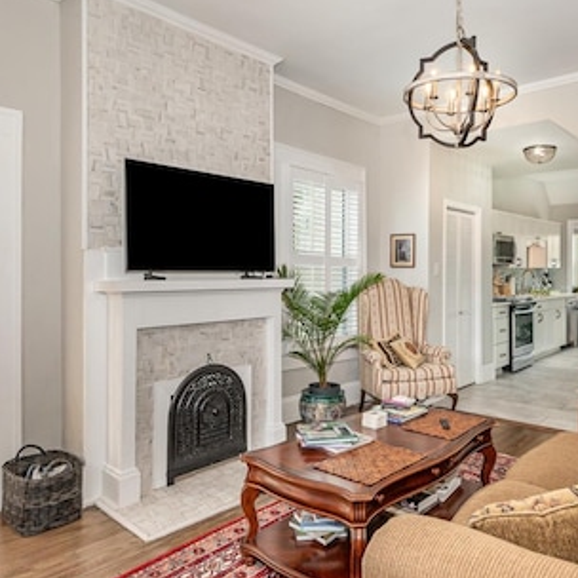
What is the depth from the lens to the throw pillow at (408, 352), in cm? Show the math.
Opposite edges: (394, 338), (418, 367)
True size across the view ≈ 33.4 cm
Size in the image = √((418 − 394)² + (367 − 338)²) = 38 px
Focal length ≈ 530 px
Distance from the camera = focal length × true size ÷ size in the image = 530 × 33.4 ÷ 38 = 465.8 cm
